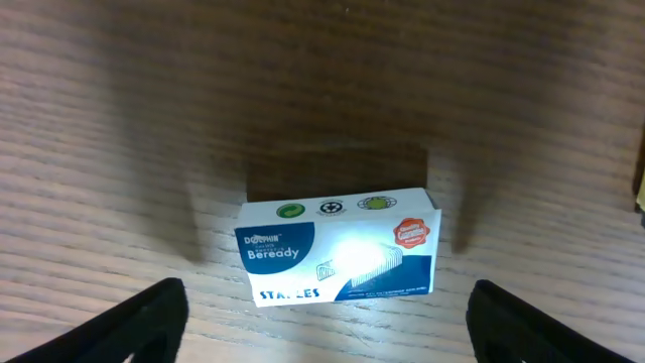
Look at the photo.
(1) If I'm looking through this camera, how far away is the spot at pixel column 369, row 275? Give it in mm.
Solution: 89 millimeters
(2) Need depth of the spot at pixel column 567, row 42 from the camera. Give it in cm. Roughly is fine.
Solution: 8 centimeters
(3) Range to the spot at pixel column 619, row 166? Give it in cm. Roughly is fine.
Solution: 9 centimeters
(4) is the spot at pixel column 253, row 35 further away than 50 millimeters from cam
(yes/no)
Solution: yes
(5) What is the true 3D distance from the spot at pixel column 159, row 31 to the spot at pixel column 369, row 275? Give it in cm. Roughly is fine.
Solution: 8 centimeters
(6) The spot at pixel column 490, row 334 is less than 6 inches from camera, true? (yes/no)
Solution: yes
